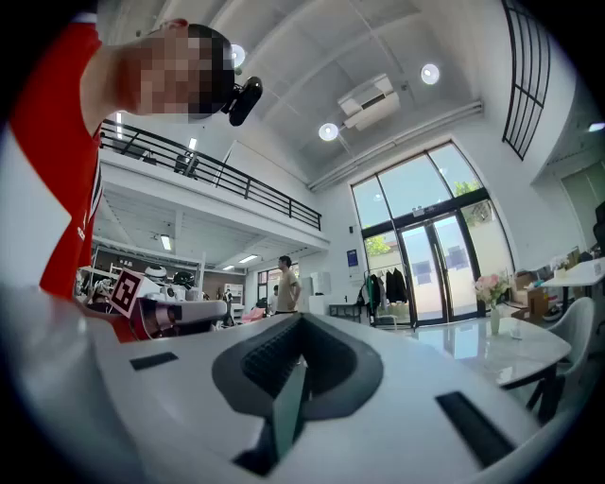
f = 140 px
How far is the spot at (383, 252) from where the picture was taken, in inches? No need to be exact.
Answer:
135 in
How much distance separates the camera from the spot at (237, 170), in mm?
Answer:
2852 mm
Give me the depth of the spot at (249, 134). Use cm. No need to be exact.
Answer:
354 cm
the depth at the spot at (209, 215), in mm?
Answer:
2208 mm
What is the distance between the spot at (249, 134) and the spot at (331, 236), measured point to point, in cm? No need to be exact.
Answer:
404 cm
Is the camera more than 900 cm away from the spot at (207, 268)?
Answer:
nope
